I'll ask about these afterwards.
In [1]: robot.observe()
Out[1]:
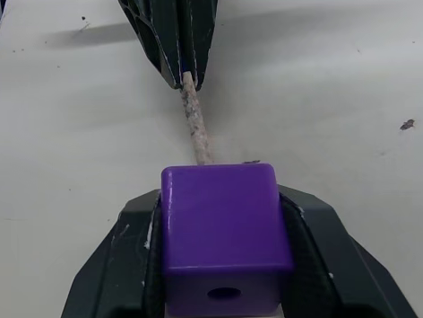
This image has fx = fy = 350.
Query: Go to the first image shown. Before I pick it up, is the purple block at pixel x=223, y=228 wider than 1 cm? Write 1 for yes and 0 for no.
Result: 1
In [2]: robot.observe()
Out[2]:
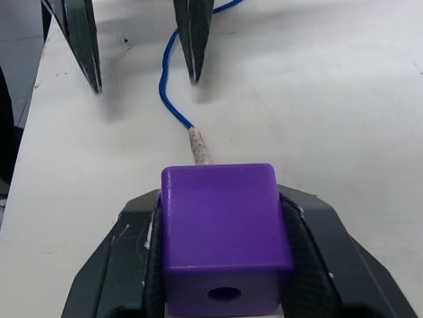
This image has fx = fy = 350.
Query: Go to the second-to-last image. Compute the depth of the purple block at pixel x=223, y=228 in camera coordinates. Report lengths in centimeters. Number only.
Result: 7.7
